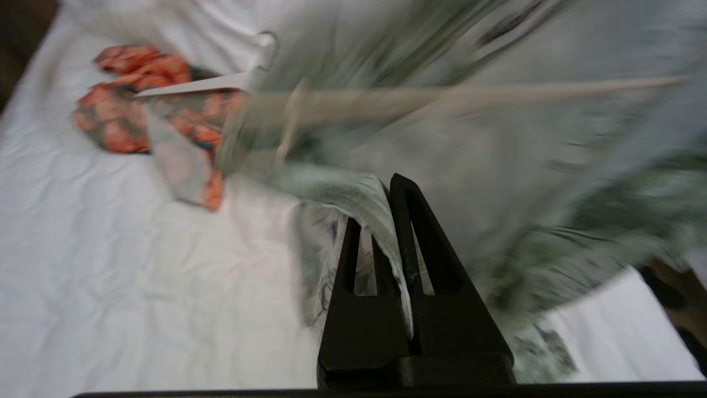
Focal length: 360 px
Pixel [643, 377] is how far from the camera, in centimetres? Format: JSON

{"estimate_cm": 52.9}

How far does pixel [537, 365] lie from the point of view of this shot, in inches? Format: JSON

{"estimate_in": 19.3}

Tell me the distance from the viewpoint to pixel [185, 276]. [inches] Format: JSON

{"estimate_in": 22.4}

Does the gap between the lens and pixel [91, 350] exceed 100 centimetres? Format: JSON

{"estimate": false}

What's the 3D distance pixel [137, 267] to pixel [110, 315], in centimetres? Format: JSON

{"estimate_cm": 8.0}

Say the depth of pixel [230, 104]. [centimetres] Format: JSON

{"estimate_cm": 74.5}

